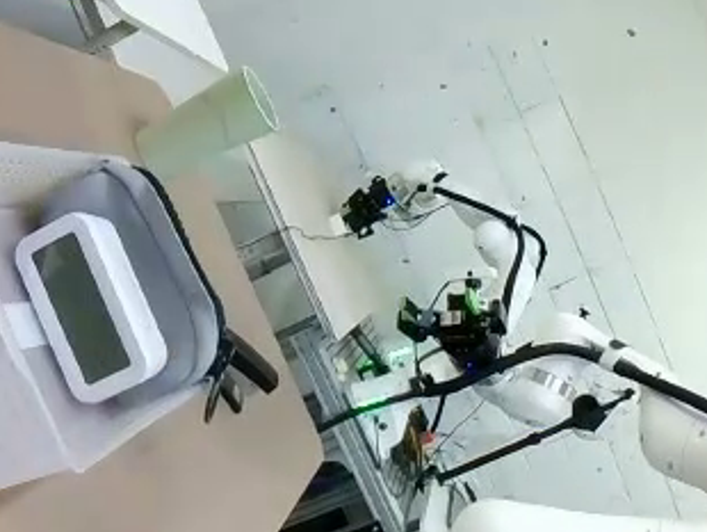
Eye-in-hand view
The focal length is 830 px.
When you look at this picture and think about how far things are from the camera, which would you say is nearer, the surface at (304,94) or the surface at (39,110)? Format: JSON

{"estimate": "surface at (39,110)"}

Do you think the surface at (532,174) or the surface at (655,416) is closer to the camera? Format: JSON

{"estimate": "surface at (655,416)"}

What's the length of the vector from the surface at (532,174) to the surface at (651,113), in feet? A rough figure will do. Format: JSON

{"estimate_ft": 2}

